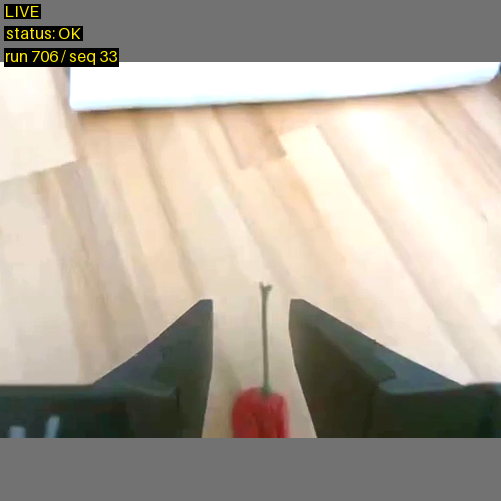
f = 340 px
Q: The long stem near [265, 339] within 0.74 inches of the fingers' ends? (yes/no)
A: No.
